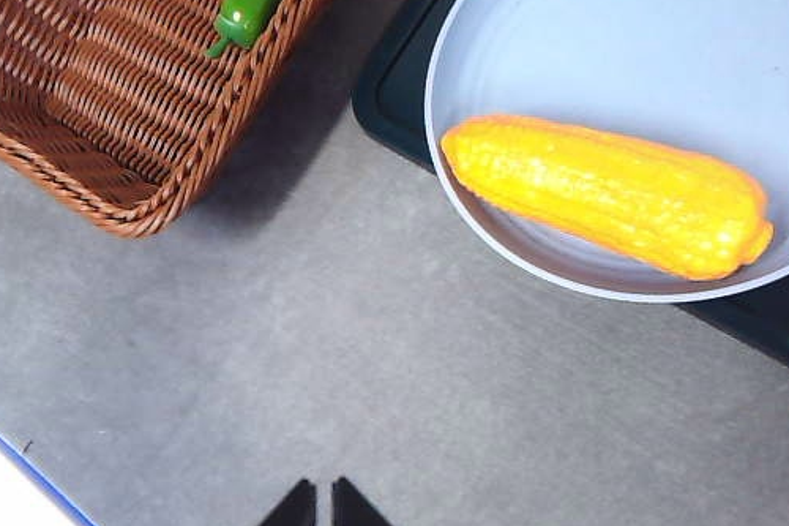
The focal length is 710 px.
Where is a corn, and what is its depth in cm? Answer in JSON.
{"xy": [677, 210], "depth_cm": 27.0}
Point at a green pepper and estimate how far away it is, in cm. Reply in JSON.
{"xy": [250, 2], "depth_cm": 36.4}
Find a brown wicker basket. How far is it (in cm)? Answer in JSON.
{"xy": [74, 73], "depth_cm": 44.0}
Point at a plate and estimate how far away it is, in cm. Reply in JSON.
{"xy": [680, 49], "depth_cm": 32.6}
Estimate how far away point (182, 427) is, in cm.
38.1
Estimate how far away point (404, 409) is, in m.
0.34
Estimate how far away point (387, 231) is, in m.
0.36
